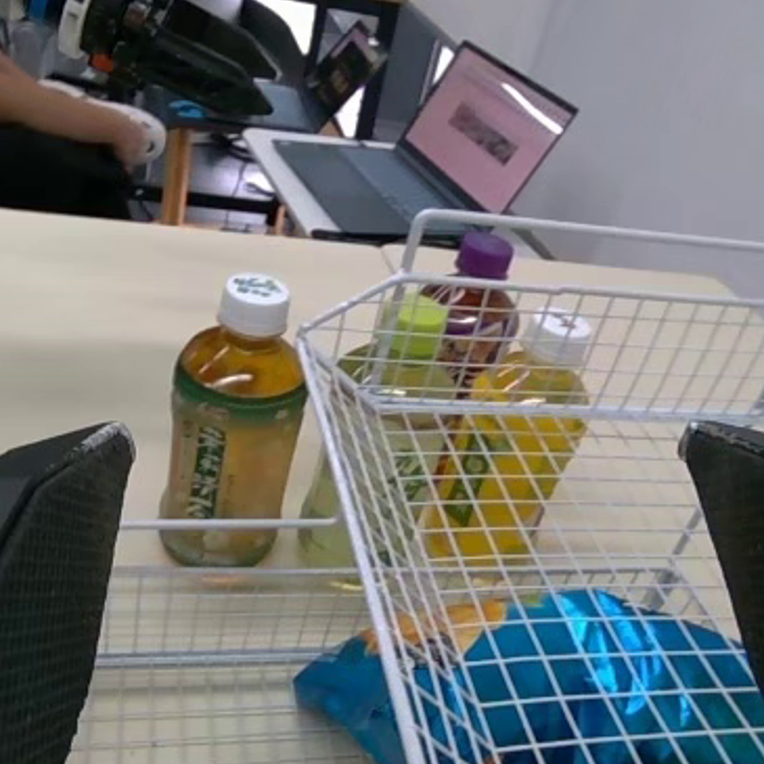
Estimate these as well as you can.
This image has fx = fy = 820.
1. the move from the laptop at (x=488, y=126) to the white cap at (x=256, y=300) in camera left/right, up/down, forward/back? Use mm.
left by 232, down by 312 and back by 810
2. hey, quick one: if someone slid the yellow bottle at (x=499, y=478) over to the laptop at (x=488, y=126), would it be getting closer to the camera or farther from it?
farther
3. Which way sideways should the yellow bottle at (x=499, y=478) move so that it sits halfway across the photo horizontally?
left
4. Is the white cap at (x=256, y=300) too wide for the fingers, given they open to 10 mm? Answer yes or no.
Yes
5. The yellow bottle at (x=499, y=478) stays where it is. Does the white cap at (x=256, y=300) need to move up or down in the image to get there?
down
